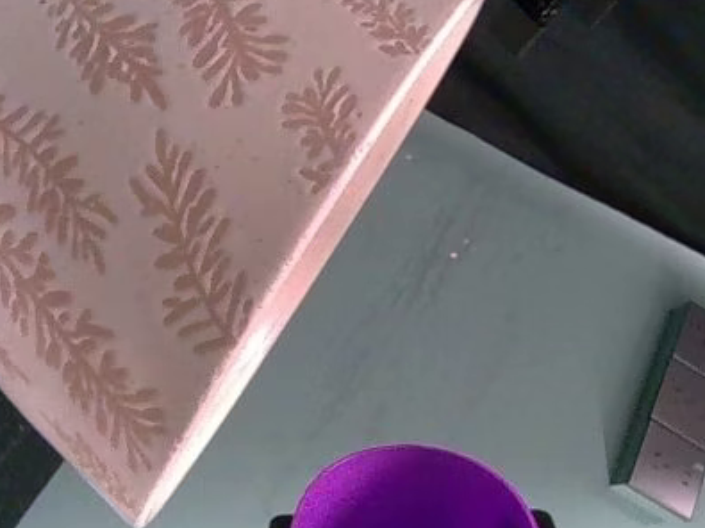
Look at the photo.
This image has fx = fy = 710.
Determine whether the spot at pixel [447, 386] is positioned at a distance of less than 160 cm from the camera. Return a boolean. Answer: true
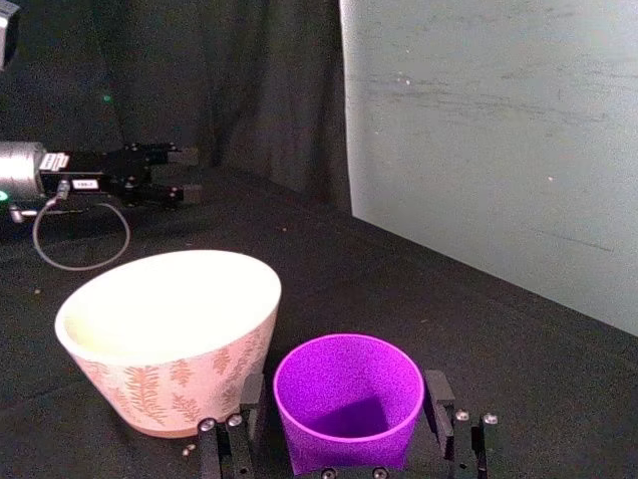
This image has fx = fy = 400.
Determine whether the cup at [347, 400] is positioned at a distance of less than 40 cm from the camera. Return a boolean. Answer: true
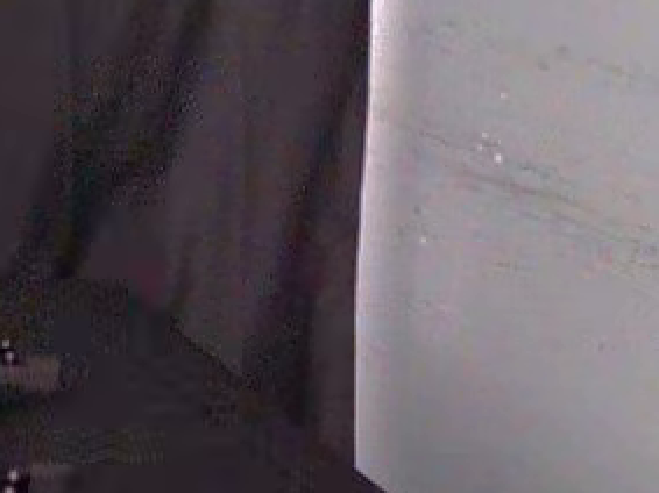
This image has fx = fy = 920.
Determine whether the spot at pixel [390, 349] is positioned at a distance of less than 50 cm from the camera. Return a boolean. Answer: false
